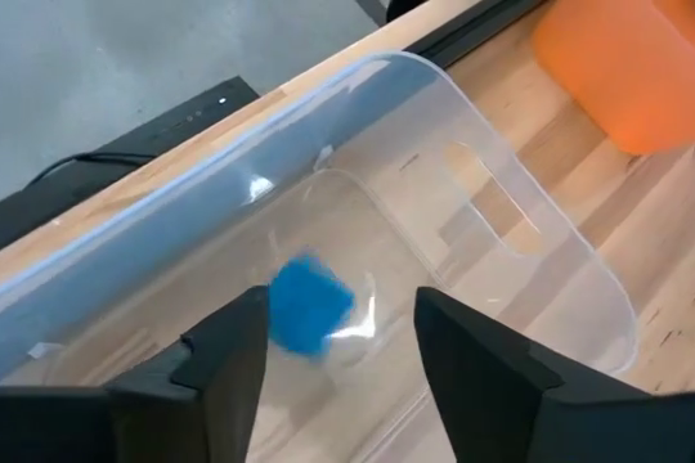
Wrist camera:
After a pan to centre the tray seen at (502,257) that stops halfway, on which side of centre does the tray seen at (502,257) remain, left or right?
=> Right
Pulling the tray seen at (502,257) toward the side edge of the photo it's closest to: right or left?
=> Right
